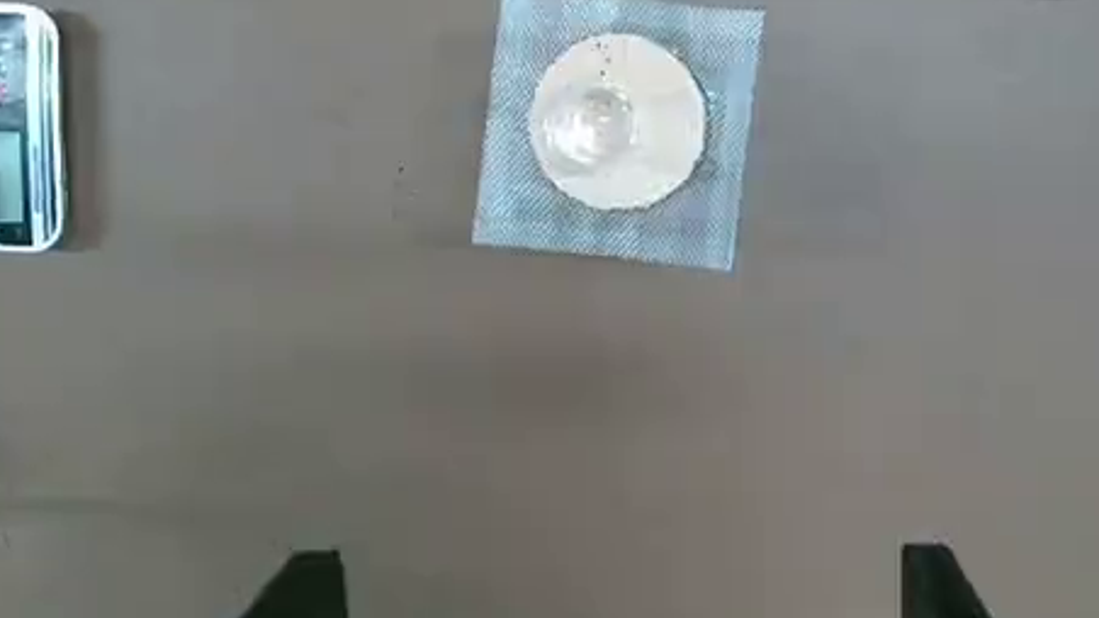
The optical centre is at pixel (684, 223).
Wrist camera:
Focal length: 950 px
position of the round beige disc wrt camera, x right, y down, z forward, units cm? Answer: (-3.1, -5.0, 44.3)
Give the 3D coordinates of the gauze square relative to the camera origin, in cm, with the axis convention x right, y down, z forward. Answer: (0.3, 0.3, 45.7)
